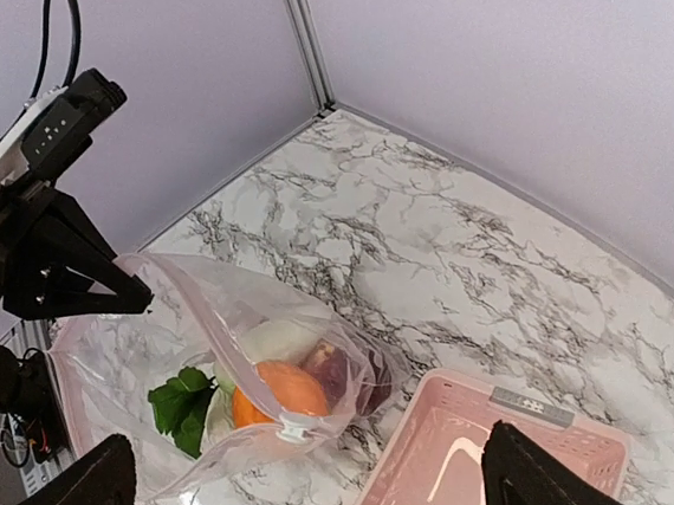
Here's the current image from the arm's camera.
Which lateral direction should the end effector move to get clear of the pink basket at (423, 491)? Answer: Left.
The round orange toy fruit at (297, 390): which way does the pink basket at (423, 491) have to move to get there, right or left? Answer: Left.
Approaching the pink basket at (423, 491): gripper down or up in the image? Answer: Down.
